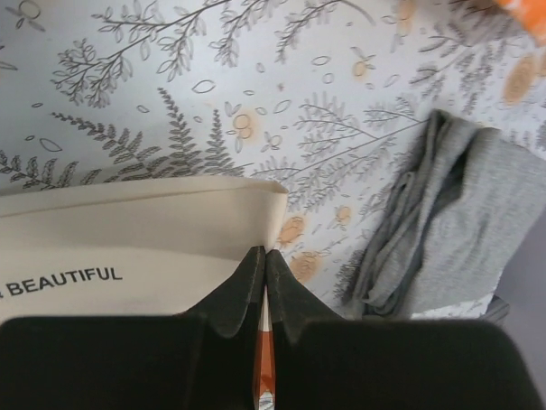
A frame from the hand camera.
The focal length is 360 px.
What's the distance between point 203,29 and point 217,9 (cm)? Round it.
Answer:
Best guess: 1 cm.
camera distance: point 354,276 less than point 493,297? Reply YES or NO.
Answer:
YES
Does point 305,214 sit beyond the 10 cm mark from the camera? Reply YES or NO.
Answer:
YES
Could you estimate how far point 217,9 is from the camera (cm)? Round it.
Answer:
Somewhere near 15 cm.
Camera distance of point 339,95 (cm)? Round it.
Answer:
It's about 21 cm away.
If I'm looking through this camera, how far away is point 513,230 (cm)? Round it.
Answer:
About 35 cm.
